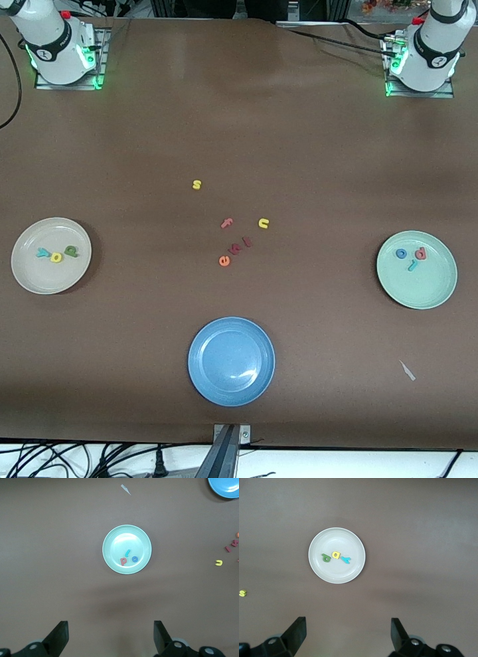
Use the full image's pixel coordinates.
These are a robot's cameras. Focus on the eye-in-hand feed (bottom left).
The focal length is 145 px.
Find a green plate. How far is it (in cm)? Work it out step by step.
Position in the image: (126, 539)
Edge pixels: (109, 531), (144, 567)
Size in pixels = sqrt((144 - 109)**2 + (567 - 531)**2) = 50 px
Real size ~ 19.8 cm
Distance = focal length * real size / size in pixels = 145 * 19.8 / 50 = 57.4 cm
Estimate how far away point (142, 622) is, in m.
0.649
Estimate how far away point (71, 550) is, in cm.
61.1
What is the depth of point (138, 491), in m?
0.574
